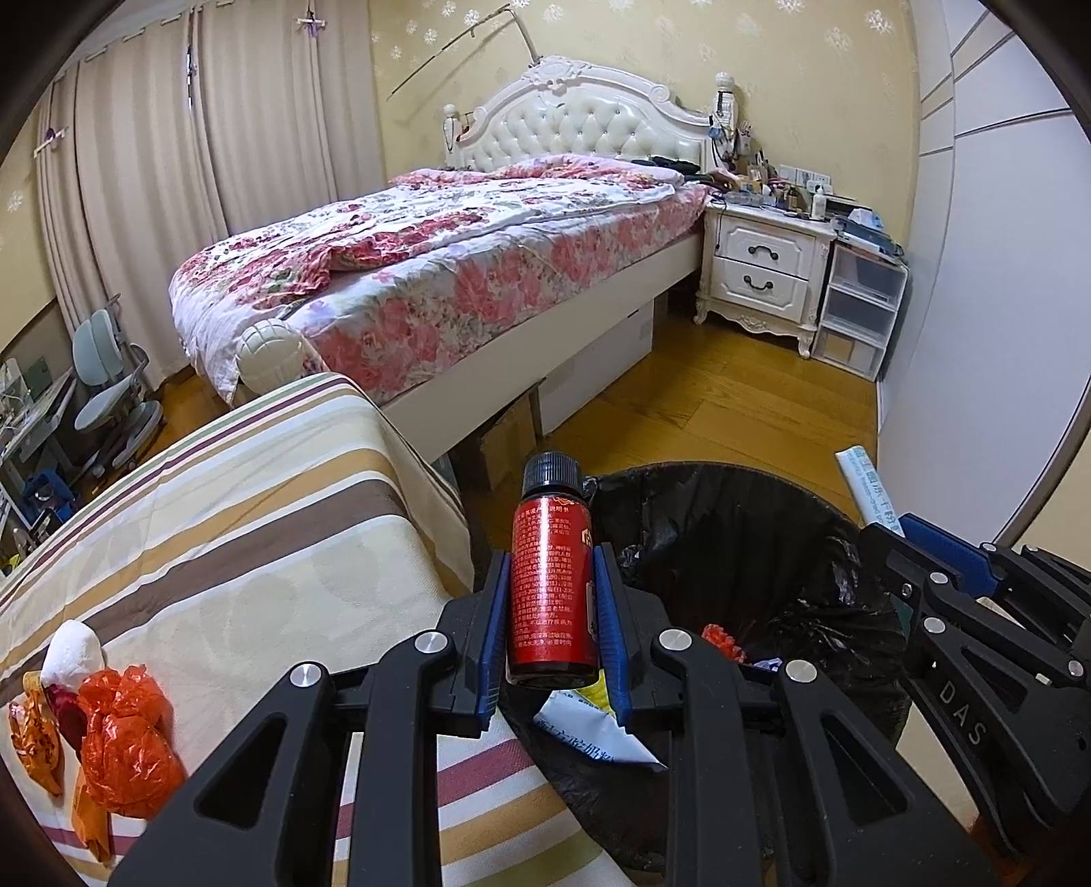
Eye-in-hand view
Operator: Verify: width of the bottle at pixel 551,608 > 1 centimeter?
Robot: yes
